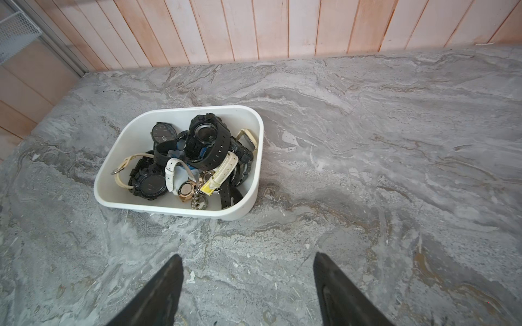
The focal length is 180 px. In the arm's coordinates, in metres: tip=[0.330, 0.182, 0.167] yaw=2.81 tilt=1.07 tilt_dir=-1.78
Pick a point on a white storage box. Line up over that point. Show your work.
White storage box: at (240, 117)
Where the gripper would land: (278, 282)
Offset right in the image ~ -0.041 m
Offset up in the image ~ 0.211 m
Image right, in the arm's axes = (cos(yaw), sin(yaw)) = (cos(2.81), sin(2.81)) = (-0.946, 0.326)
Image up, in the arm's axes = (-sin(yaw), cos(yaw)) = (-0.326, -0.946)
Move = offset right * image right + offset up * image up = -0.041 * (-0.946, 0.326) + 0.211 * (-0.326, -0.946) = (-0.030, -0.213) m
Goal = tip + move = (0.330, 0.182) + (-0.030, -0.213) = (0.300, -0.031) m
Length of the move = sqrt((-0.030)**2 + (-0.213)**2) = 0.215 m
Lined up before moving (within 0.02 m)? 0.215 >= 0.02, so no
